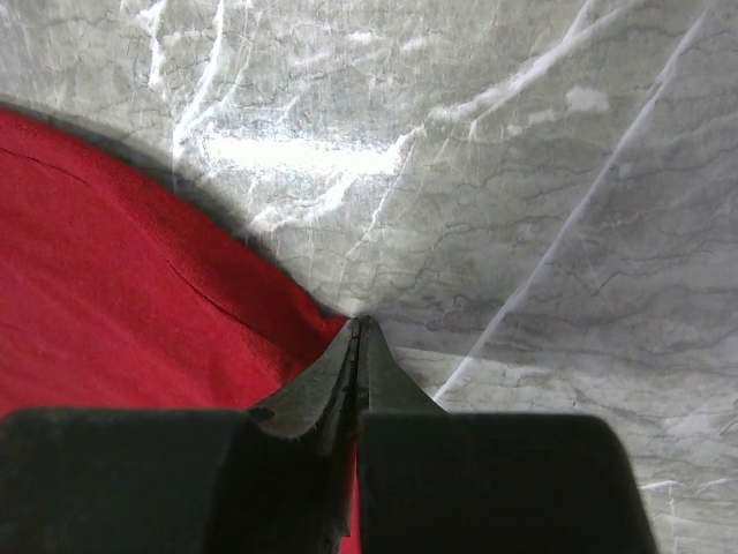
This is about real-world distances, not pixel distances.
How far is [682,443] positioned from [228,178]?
0.536 ft

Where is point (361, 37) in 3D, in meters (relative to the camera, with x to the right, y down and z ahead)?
(-0.004, -0.054, 0.102)

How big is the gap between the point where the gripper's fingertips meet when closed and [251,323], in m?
0.037

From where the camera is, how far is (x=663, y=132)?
0.319ft

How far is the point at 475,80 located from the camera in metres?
0.101

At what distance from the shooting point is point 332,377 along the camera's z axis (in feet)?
0.313

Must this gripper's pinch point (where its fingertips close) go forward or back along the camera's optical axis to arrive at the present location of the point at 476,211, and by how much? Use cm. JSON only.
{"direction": "back", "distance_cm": 3.1}

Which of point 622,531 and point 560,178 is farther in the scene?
point 560,178

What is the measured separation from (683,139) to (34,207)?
0.195m

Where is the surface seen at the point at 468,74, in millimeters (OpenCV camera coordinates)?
(20, -45, 101)

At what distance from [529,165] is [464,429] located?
8.9 centimetres

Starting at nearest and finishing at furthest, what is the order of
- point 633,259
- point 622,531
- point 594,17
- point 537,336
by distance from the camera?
point 622,531 < point 594,17 < point 633,259 < point 537,336

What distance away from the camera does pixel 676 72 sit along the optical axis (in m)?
0.091

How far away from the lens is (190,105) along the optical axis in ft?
0.402

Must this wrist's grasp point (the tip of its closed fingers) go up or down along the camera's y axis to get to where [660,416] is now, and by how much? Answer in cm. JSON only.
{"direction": "down", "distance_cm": 2.6}

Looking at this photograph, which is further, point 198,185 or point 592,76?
point 198,185

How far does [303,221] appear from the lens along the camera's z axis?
0.134 m

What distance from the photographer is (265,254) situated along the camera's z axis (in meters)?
0.144

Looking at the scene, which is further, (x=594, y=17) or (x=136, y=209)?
(x=136, y=209)

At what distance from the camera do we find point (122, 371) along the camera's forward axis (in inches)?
7.68

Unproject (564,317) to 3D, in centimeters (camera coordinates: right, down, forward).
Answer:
(5.3, 1.2, 12.9)

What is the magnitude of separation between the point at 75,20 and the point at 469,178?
4.35 inches

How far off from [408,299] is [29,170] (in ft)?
0.429

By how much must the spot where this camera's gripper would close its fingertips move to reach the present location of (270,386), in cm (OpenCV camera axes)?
(-3.6, 2.4, 2.3)

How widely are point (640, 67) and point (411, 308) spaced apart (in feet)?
0.278

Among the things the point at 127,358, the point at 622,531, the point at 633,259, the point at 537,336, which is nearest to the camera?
the point at 622,531

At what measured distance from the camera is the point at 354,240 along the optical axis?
133 mm
